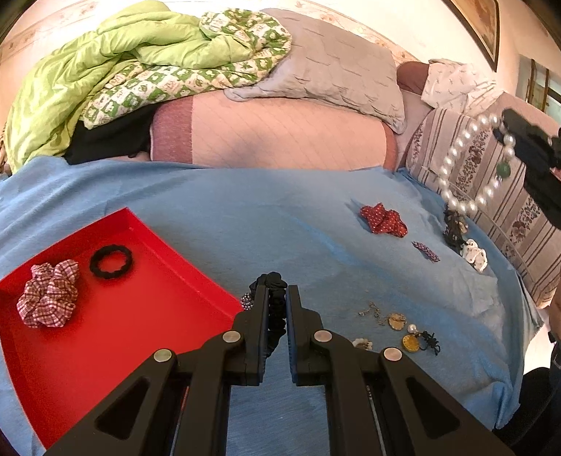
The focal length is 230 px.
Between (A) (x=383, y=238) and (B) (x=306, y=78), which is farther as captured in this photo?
(B) (x=306, y=78)

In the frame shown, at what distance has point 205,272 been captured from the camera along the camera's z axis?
9.76 inches

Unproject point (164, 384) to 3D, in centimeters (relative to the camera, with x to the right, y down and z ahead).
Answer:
(-3.6, 4.8, 5.0)

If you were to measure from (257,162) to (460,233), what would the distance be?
552mm

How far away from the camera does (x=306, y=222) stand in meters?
0.37

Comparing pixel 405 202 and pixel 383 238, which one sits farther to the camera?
pixel 405 202

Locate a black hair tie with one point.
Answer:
(109, 261)

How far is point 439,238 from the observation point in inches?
17.09

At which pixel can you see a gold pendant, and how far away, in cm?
[396, 320], 23.9 cm

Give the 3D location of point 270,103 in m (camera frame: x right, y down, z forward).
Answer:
(-0.024, -0.320, 0.513)

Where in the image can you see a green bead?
(503,169)

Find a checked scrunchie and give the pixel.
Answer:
(48, 301)

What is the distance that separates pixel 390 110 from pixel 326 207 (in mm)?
544

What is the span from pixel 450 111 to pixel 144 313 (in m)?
0.96

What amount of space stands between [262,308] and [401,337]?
21.8cm

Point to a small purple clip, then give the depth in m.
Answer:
(425, 251), 0.371 m

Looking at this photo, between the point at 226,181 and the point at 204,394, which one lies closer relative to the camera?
the point at 204,394

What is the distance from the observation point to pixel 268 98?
509 millimetres

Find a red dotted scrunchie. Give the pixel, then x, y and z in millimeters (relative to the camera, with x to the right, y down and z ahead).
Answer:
[382,219], at (191, -16, 390)

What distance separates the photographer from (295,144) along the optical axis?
1.871 feet

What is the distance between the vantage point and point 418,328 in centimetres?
23.1

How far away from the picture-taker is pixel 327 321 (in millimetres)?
227

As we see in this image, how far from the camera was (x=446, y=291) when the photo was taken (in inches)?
11.55
